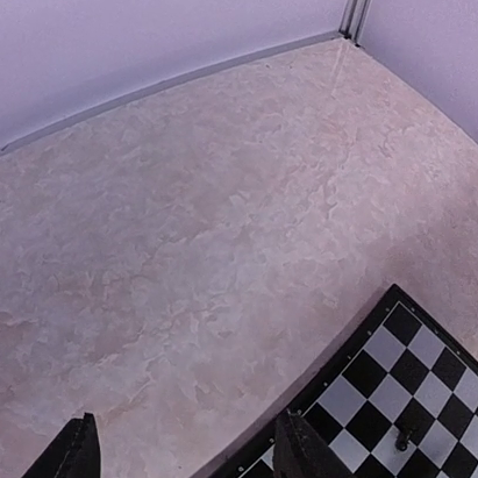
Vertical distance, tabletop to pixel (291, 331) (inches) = 0.0
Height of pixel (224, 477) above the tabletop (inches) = 0.7
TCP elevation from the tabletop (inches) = 8.9
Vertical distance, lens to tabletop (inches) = 13.1
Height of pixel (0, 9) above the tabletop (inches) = 6.4
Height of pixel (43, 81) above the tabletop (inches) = 1.9
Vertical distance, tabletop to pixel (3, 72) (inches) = 3.3
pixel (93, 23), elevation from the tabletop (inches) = 4.2
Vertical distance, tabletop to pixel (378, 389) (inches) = 0.7
